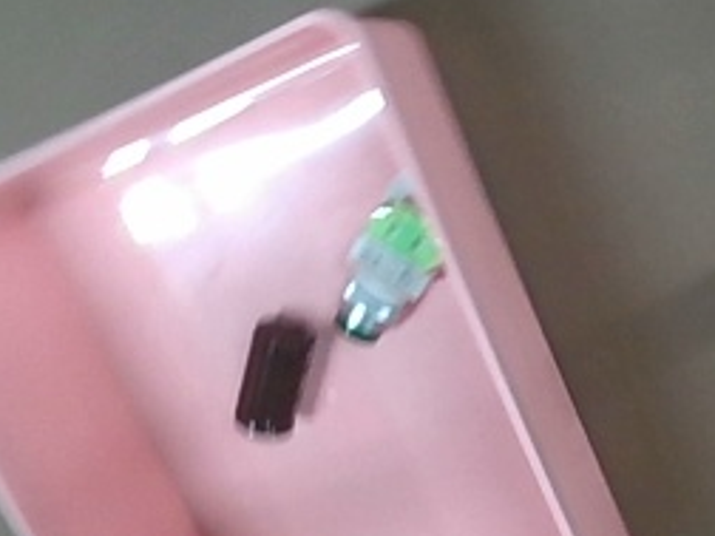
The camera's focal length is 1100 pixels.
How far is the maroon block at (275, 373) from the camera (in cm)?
52.4
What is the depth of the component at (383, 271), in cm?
49.2
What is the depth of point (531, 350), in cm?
47.1
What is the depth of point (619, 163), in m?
0.47
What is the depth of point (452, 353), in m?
0.52
